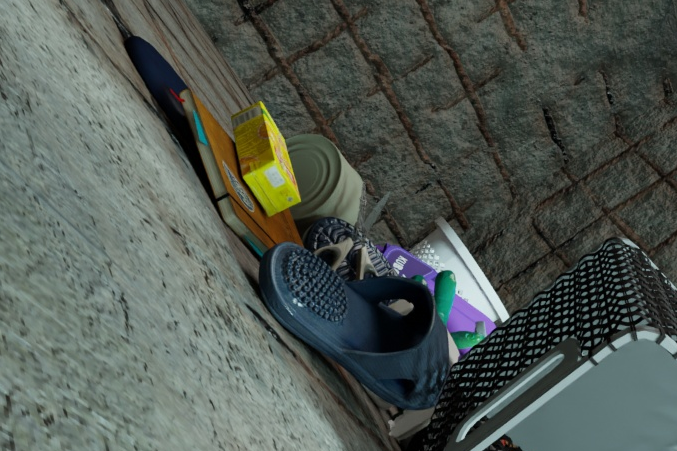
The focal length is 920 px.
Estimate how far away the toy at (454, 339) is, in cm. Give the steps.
Edge pixels: (449, 270), (398, 438)
Actual size across the line of sight ≈ 20.9 cm
Size in pixels = √((449 - 398)² + (438 - 270)²) = 176 px
Distance from the camera = focal length × actual size / size in pixels = 920 × 20.9 / 176 = 109.2 cm
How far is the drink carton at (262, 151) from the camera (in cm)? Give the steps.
Edge pixels: (248, 107), (279, 212)
Actual size across the line of sight ≈ 11.6 cm
Size in pixels = √((279 - 248)² + (212 - 107)²) = 109 px
Distance from the camera = focal length × actual size / size in pixels = 920 × 11.6 / 109 = 97.9 cm
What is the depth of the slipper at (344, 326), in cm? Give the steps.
Edge pixels: (263, 254), (444, 387)
Actual size across the line of sight ≈ 20.3 cm
Size in pixels = √((444 - 263)² + (387 - 254)²) = 225 px
Distance from the camera = focal length × actual size / size in pixels = 920 × 20.3 / 225 = 83.0 cm
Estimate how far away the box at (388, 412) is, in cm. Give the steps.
Edge pixels: (447, 331), (396, 440)
Actual size across the line of sight ≈ 12.9 cm
Size in pixels = √((447 - 396)² + (440 - 331)²) = 120 px
Distance from the camera = focal length × actual size / size in pixels = 920 × 12.9 / 120 = 98.9 cm
